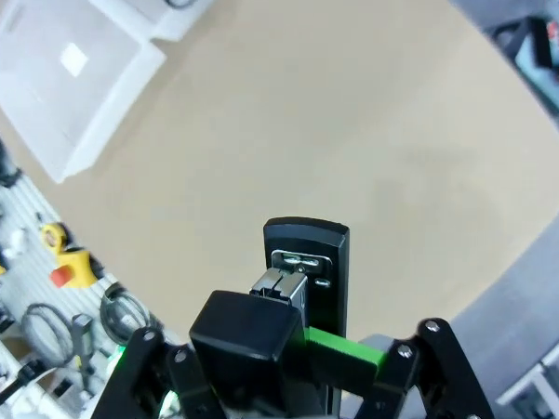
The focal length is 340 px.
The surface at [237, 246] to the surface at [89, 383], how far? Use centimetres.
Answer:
69.2 cm
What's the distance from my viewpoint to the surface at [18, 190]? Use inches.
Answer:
25.2 in
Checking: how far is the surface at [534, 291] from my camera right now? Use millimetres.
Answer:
1215 mm
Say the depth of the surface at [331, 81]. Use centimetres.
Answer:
36.1 cm
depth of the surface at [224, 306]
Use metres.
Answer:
0.113 m
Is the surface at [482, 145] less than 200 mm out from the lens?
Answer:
no
